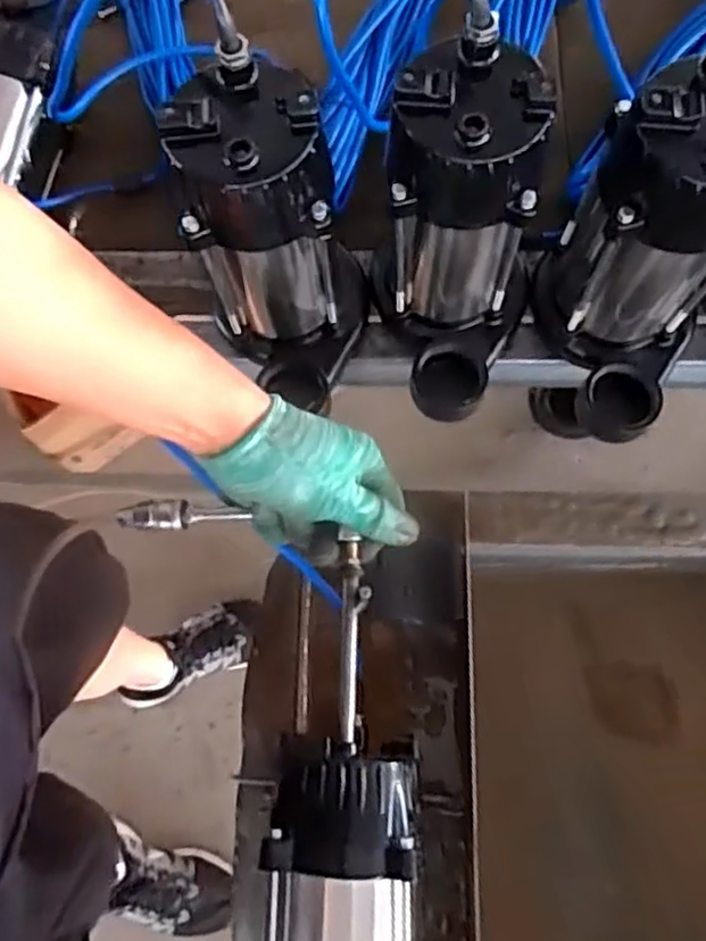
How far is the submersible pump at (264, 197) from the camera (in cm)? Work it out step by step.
Edges: (221, 28), (321, 414)
Real size ≈ 26.4 cm
Size in pixels = √((321 - 221)² + (414 - 28)²) = 399 px
Focal length ≈ 760 px
Depth = focal length × real size / size in pixels = 760 × 26.4 / 399 = 50.3 cm
